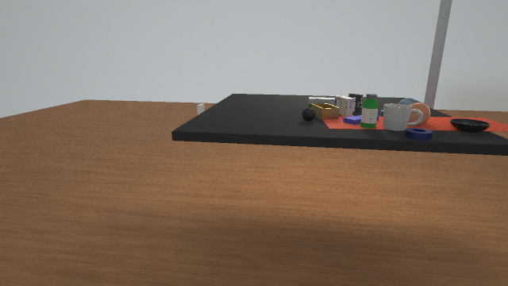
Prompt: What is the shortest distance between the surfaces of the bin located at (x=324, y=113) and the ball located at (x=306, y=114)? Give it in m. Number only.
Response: 0.030

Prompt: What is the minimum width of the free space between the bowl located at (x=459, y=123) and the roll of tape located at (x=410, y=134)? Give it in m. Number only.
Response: 0.126

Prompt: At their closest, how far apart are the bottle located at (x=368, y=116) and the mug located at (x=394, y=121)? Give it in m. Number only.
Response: 0.016

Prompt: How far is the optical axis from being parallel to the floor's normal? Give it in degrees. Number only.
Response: 74

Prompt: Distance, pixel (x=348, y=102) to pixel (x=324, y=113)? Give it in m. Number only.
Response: 0.115

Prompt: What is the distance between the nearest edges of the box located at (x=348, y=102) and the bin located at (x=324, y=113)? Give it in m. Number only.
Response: 0.038

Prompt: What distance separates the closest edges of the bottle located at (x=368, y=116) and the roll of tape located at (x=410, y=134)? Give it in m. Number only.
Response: 0.096

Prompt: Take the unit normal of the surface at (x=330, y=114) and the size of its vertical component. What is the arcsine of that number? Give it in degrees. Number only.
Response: 0

